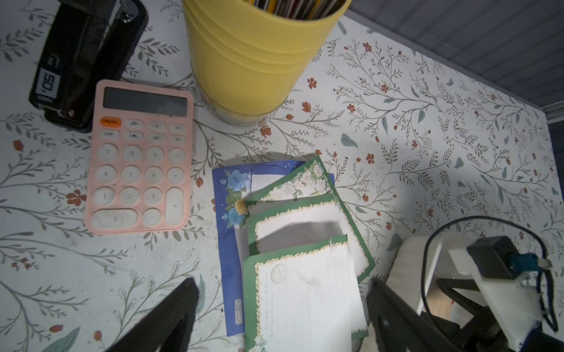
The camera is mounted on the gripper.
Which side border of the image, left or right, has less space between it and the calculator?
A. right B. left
B
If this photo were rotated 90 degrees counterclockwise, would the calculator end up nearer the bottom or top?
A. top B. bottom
B
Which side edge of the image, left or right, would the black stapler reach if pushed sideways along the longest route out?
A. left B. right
B
